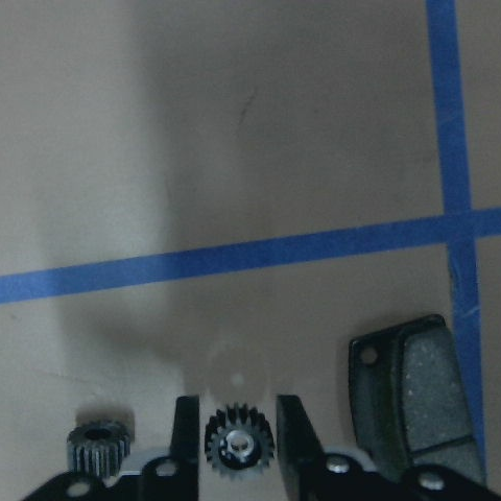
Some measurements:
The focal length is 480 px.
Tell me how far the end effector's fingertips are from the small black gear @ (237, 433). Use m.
0.010 m

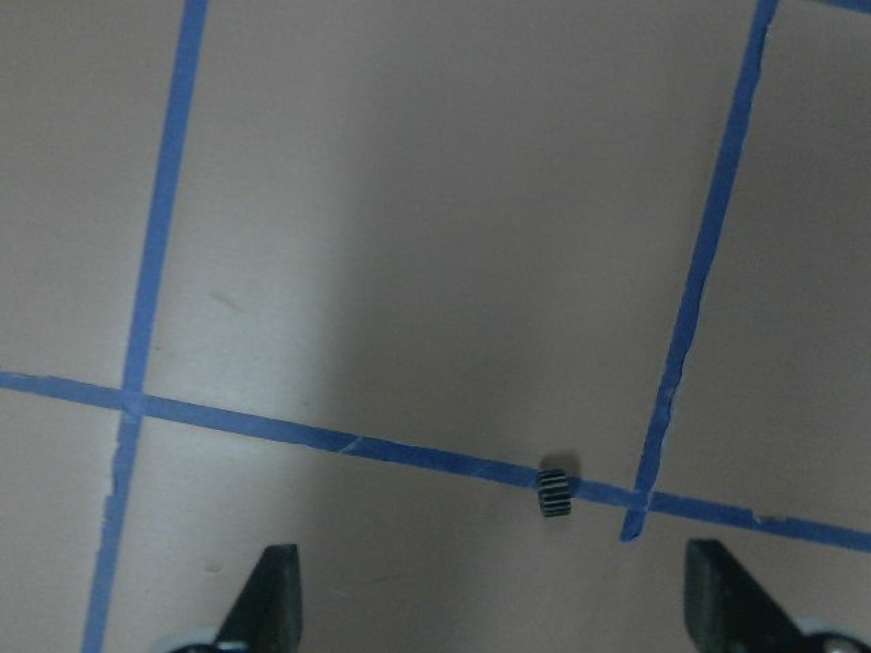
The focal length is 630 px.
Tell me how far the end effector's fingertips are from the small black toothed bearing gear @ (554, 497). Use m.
0.144 m

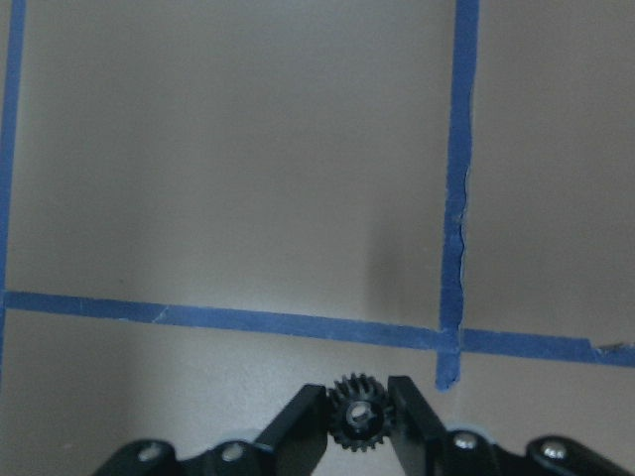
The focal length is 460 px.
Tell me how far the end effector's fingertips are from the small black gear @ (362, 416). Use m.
0.033 m

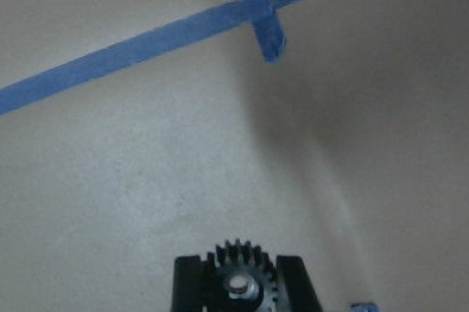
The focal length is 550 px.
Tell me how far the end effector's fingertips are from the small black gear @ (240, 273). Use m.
0.013 m

